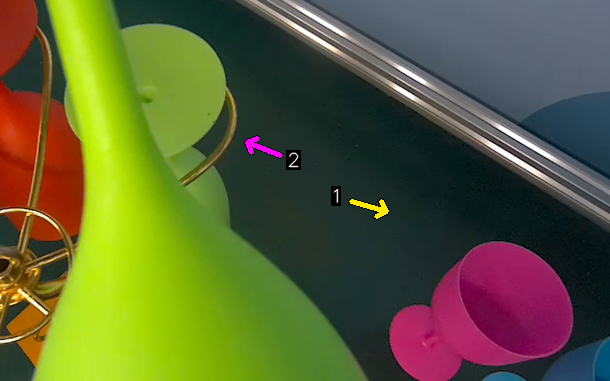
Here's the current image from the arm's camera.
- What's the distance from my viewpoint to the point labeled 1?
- 604 mm
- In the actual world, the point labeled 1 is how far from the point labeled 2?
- 188 mm
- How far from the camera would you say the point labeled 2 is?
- 607 mm
